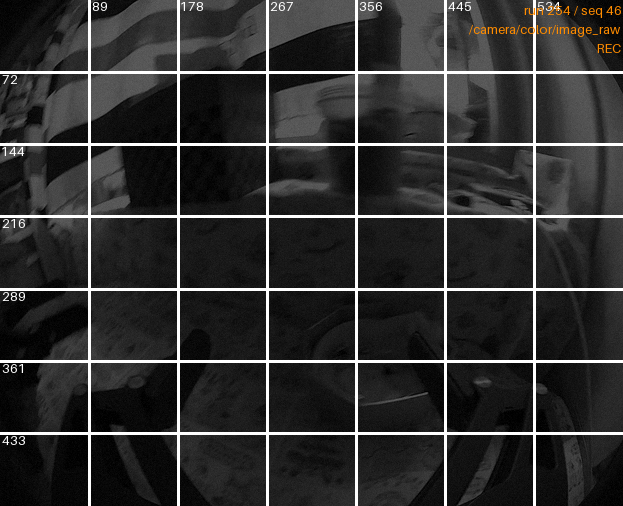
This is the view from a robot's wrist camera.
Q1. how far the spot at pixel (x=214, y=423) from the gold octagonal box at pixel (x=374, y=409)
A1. 12.4 cm

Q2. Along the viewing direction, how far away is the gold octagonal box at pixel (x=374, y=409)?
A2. 12.5 cm

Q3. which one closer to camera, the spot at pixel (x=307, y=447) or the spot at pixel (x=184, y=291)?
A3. The spot at pixel (x=307, y=447)

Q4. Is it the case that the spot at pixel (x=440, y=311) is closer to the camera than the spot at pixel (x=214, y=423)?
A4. No

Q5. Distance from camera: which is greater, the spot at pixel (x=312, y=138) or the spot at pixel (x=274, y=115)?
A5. The spot at pixel (x=312, y=138)

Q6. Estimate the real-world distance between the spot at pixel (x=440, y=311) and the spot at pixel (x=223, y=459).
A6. 24.2 cm

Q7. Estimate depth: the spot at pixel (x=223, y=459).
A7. 11.8 cm

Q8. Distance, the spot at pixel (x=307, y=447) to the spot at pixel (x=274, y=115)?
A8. 35.1 cm

